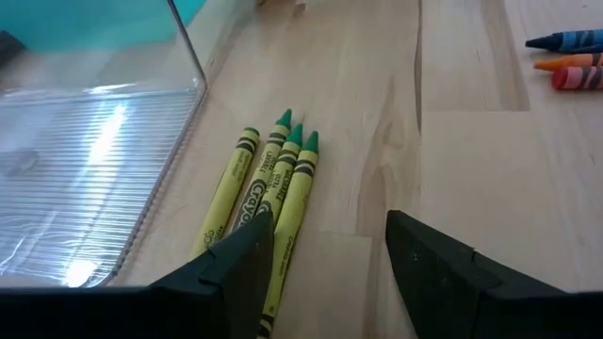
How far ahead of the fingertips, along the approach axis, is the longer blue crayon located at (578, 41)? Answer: 2.0 inches
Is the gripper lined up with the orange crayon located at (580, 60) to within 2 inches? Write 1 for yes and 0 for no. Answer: 0
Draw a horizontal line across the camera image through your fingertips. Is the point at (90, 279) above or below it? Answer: below
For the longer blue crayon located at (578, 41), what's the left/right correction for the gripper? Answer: right 4.4 inches
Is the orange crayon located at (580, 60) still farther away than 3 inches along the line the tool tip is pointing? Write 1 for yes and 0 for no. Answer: 0
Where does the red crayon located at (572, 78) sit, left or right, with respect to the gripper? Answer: right
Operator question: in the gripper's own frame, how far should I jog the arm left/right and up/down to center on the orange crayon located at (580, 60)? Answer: right 4.2 inches, up 2.2 inches
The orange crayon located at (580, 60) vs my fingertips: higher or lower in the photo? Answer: higher
